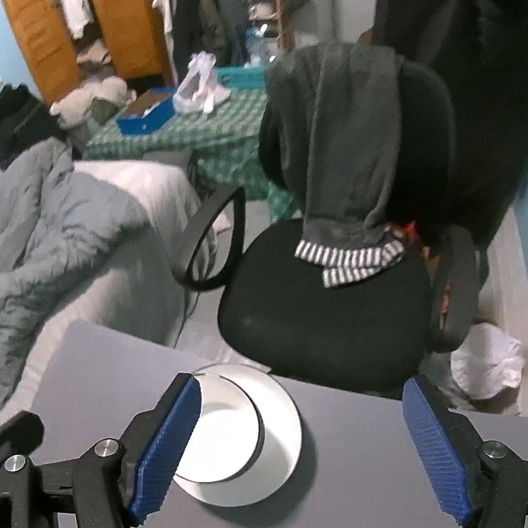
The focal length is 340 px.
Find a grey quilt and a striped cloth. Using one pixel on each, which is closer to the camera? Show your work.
Grey quilt: pixel (49, 223), depth ≈ 93.4 cm
Striped cloth: pixel (342, 266), depth ≈ 78.0 cm
Comparison: 78.0 < 93.4
Answer: striped cloth
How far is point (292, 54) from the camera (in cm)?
58.5
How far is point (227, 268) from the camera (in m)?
0.805
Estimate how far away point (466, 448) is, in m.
0.077
